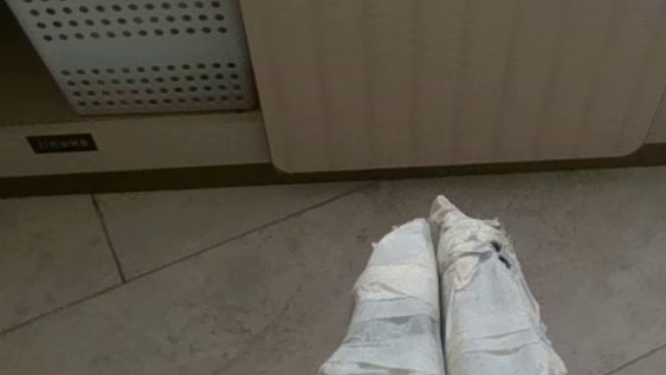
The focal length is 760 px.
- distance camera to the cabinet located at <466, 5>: 0.70 m
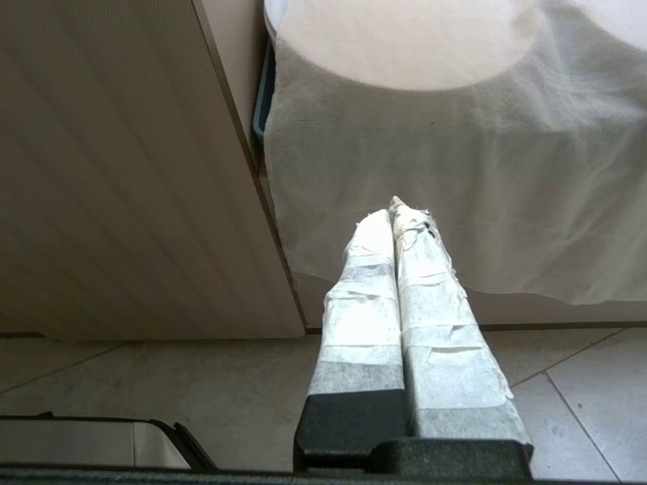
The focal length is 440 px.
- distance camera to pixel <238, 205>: 0.41 m
